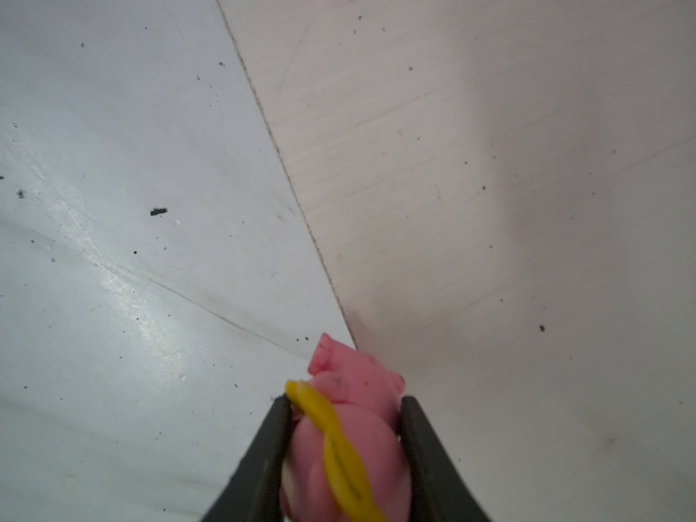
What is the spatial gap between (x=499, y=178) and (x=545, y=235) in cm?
3.5

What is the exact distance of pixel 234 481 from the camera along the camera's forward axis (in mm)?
64

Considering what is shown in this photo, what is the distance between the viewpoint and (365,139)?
107 millimetres

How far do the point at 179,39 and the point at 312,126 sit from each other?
101mm

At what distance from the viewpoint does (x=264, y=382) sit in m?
0.193

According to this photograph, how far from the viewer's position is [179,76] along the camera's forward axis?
5.70 inches

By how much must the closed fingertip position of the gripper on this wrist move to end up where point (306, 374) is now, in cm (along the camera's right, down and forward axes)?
(-2.5, 2.4, 10.1)

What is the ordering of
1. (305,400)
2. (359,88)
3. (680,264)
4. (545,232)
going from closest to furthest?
(305,400) → (359,88) → (545,232) → (680,264)

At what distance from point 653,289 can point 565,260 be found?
0.190 ft

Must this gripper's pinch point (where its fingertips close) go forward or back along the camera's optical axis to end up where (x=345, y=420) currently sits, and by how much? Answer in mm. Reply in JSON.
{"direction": "back", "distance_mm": 22}

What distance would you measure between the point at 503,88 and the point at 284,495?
0.477 ft

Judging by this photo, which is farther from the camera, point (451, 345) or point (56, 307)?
point (56, 307)

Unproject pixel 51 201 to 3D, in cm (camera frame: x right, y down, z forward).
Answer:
(-15.4, -2.9, 14.6)

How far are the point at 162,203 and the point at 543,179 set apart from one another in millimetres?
188

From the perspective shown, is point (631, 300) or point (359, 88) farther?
point (631, 300)

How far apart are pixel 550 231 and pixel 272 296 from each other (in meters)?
0.149

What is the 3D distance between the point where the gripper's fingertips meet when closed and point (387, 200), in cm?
7.3

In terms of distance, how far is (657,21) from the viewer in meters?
0.119

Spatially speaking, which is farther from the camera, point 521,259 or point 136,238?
point 136,238

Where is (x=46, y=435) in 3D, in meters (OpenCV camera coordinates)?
(-0.178, 0.097, 0.173)

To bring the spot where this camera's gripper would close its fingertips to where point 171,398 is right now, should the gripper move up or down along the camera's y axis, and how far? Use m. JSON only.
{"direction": "down", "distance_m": 0.034}

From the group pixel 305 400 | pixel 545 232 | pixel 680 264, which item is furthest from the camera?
pixel 680 264

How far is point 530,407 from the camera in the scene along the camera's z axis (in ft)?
0.499

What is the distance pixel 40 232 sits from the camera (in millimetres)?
149

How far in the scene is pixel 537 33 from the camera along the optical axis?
0.363ft

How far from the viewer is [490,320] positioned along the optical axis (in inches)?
5.30

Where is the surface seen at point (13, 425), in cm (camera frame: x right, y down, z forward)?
(-19.3, 8.9, 16.8)
